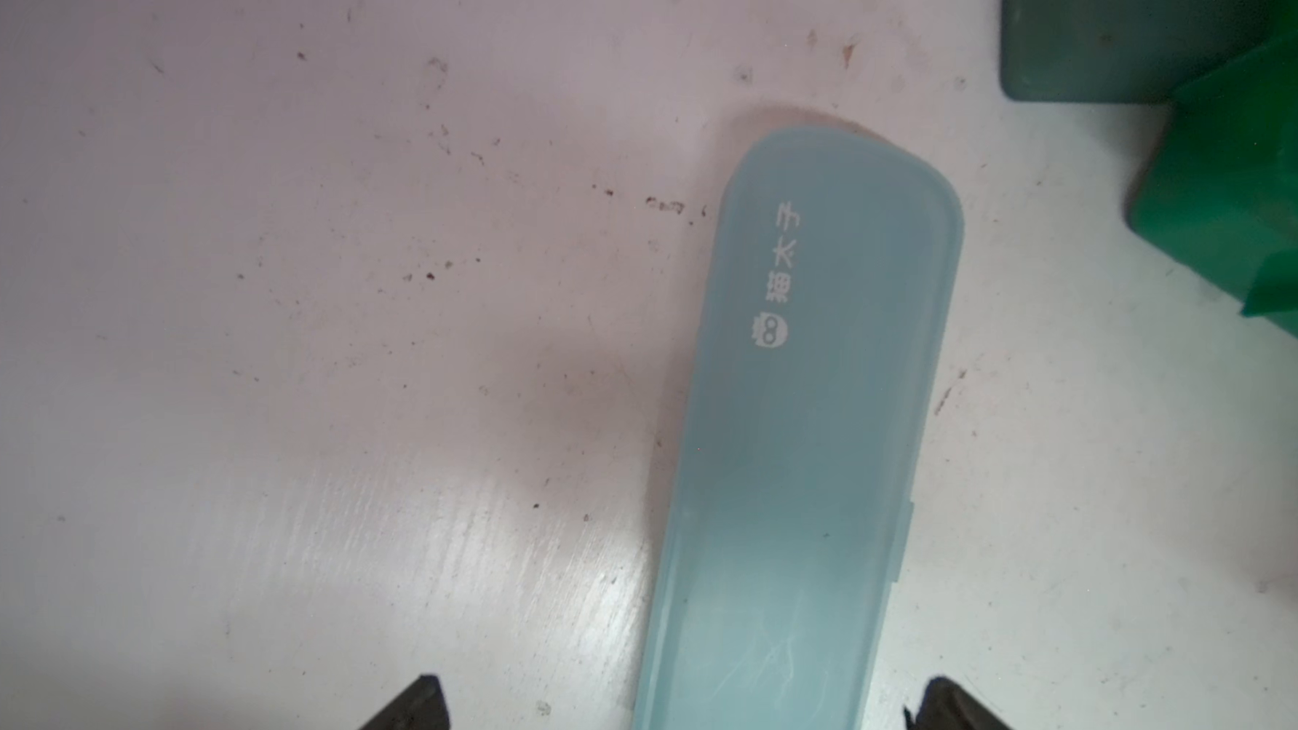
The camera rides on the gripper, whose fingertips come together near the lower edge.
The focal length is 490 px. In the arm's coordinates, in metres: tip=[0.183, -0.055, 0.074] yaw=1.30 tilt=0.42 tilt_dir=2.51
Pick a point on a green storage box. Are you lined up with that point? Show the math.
Green storage box: at (1256, 195)
Spot straight below the gripper: (651, 588)
Offset right in the image: about 0.168 m
Offset up in the image: about 0.107 m
Image right, in the arm's axes = (cos(yaw), sin(yaw)) = (cos(1.30), sin(1.30)) = (0.267, 0.964)
Image up, in the arm's axes = (-sin(yaw), cos(yaw)) = (-0.964, 0.267)
Move = offset right * image right + offset up * image up = 0.168 * (0.267, 0.964) + 0.107 * (-0.964, 0.267) = (-0.058, 0.191) m
New position = tip + move = (0.183, -0.055) + (-0.058, 0.191) = (0.125, 0.136) m
Length of the move = sqrt((-0.058)^2 + 0.191^2) = 0.200 m
Lined up (within 0.02 m)? 0.200 >= 0.02, so no
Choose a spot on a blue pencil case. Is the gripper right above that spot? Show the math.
Blue pencil case: at (839, 238)
Spot straight below the gripper: (651, 588)
Offset right in the image: about 0.055 m
Offset up in the image: about 0.098 m
Image right, in the arm's axes = (cos(yaw), sin(yaw)) = (cos(1.30), sin(1.30)) = (0.267, 0.964)
Image up, in the arm's axes = (-sin(yaw), cos(yaw)) = (-0.964, 0.267)
Move = offset right * image right + offset up * image up = 0.055 * (0.267, 0.964) + 0.098 * (-0.964, 0.267) = (-0.080, 0.079) m
New position = tip + move = (0.183, -0.055) + (-0.080, 0.079) = (0.103, 0.024) m
Length of the move = sqrt((-0.080)^2 + 0.079^2) = 0.112 m
Lined up (within 0.02 m)? 0.112 >= 0.02, so no
